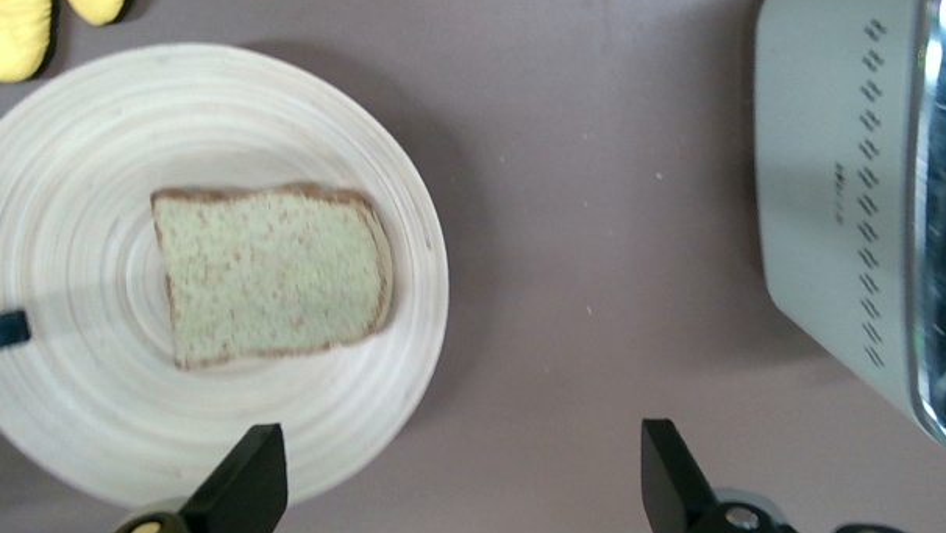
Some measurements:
my fingertips and the plate at pixel 99,405, less than 90cm apart?
[A] Yes [B] No
A
my fingertips and the bread at pixel 278,271, less than 40cm apart?
[A] No [B] Yes
B
